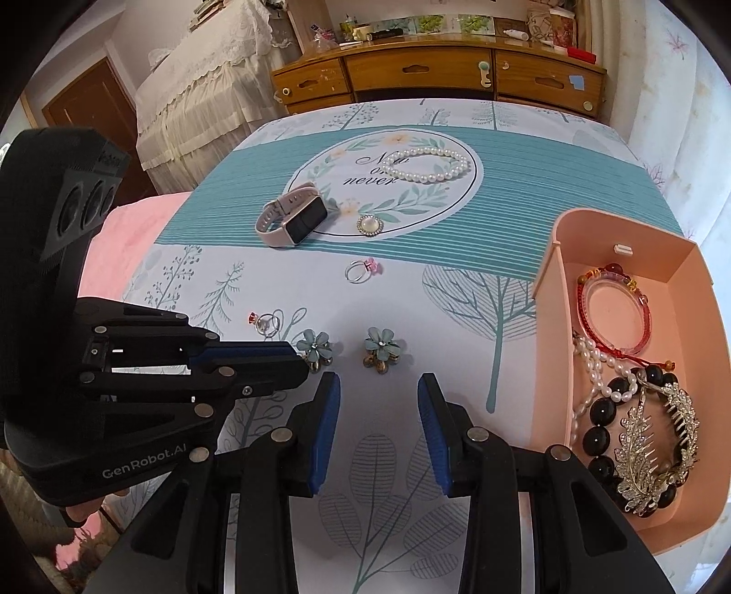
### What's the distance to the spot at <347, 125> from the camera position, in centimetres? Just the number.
34.0

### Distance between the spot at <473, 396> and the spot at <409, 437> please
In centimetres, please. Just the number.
3.9

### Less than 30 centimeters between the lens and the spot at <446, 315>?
yes

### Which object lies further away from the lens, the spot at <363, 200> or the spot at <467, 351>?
spot at <363, 200>

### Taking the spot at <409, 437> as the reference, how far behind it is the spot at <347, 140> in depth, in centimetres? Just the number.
17.6

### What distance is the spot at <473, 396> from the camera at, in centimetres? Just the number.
13.5

